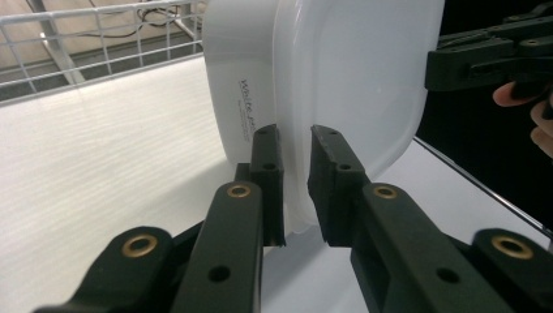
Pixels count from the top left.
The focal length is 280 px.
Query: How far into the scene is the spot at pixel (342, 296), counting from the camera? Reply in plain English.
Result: About 355 millimetres from the camera.
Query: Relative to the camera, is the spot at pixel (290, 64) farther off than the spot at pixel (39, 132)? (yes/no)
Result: No
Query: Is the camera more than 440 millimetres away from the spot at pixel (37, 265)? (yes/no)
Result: No
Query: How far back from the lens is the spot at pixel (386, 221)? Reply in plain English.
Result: I'd say 63 millimetres.
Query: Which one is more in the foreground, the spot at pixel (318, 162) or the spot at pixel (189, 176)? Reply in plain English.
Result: The spot at pixel (318, 162) is closest.
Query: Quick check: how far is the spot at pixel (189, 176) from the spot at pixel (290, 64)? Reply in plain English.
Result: Looks like 325 millimetres.
